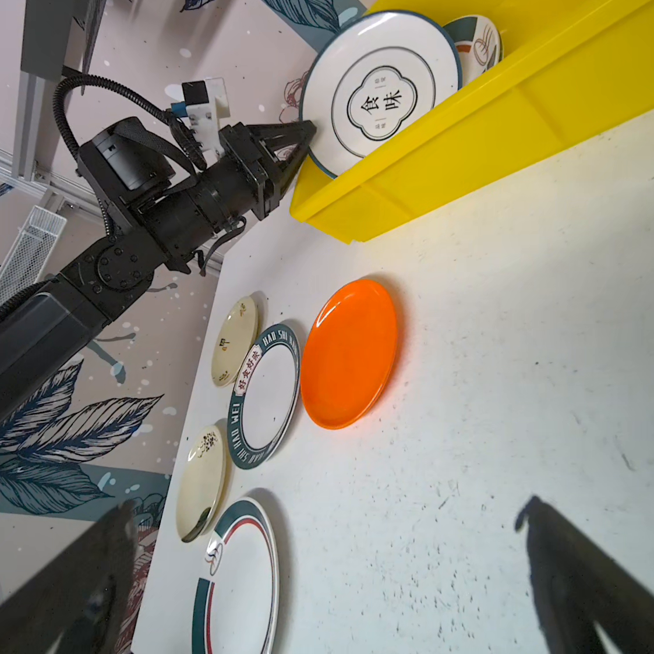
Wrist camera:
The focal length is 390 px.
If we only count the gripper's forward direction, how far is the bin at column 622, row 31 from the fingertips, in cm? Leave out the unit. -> 19.3
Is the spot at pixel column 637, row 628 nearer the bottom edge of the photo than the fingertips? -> yes
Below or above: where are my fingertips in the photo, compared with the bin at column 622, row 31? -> below
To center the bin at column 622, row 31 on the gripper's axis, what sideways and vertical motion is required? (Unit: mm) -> right by 159 and up by 115
